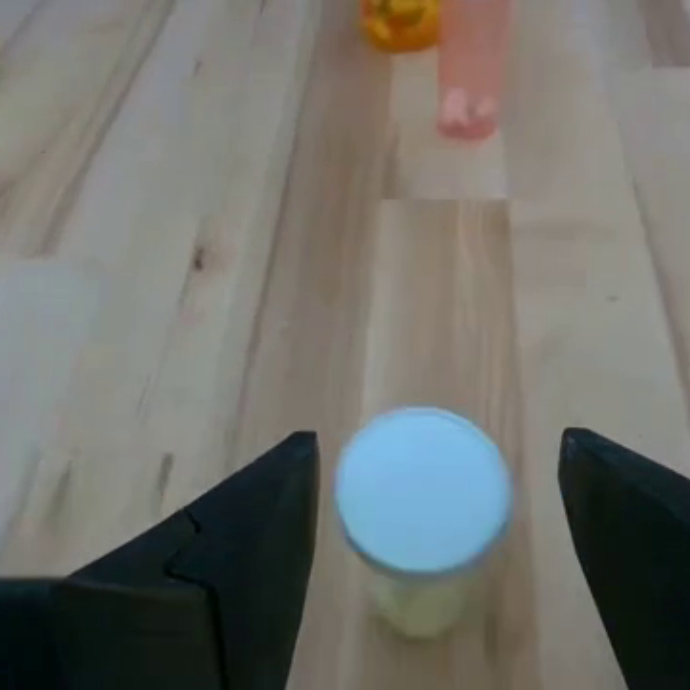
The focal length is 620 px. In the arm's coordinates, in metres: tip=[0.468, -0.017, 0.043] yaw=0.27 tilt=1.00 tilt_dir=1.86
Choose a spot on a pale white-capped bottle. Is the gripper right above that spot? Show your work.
Pale white-capped bottle: pixel (422, 503)
Spot straight below the gripper: (439, 459)
Offset right in the image ~ -0.004 m
Offset up in the image ~ -0.013 m
Image right, in the arm's axes = (cos(yaw), sin(yaw)) = (cos(0.27), sin(0.27)) = (0.964, 0.267)
Image up, in the arm's axes = (-sin(yaw), cos(yaw)) = (-0.267, 0.964)
Move = offset right * image right + offset up * image up = -0.004 * (0.964, 0.267) + (-0.013) * (-0.267, 0.964) = (0.000, -0.014) m
Target = tip + move = (0.468, -0.017) + (0.000, -0.014) = (0.468, -0.031) m
Distance to move = sqrt(0.000**2 + (-0.014)**2) = 0.014 m
Lined up (within 0.02 m)? 0.014 < 0.02, so yes
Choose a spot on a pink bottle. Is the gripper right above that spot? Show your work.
Pink bottle: pixel (470, 77)
Spot straight below the gripper: (439, 459)
Offset right in the image ~ 0.020 m
Offset up in the image ~ 0.156 m
Image right, in the arm's axes = (cos(yaw), sin(yaw)) = (cos(0.27), sin(0.27)) = (0.964, 0.267)
Image up, in the arm's axes = (-sin(yaw), cos(yaw)) = (-0.267, 0.964)
Move = offset right * image right + offset up * image up = 0.020 * (0.964, 0.267) + 0.156 * (-0.267, 0.964) = (-0.022, 0.156) m
Target = tip + move = (0.468, -0.017) + (-0.022, 0.156) = (0.446, 0.139) m
Distance to move = sqrt((-0.022)**2 + 0.156**2) = 0.158 m
Lined up (within 0.02 m)? 0.158 >= 0.02, so no
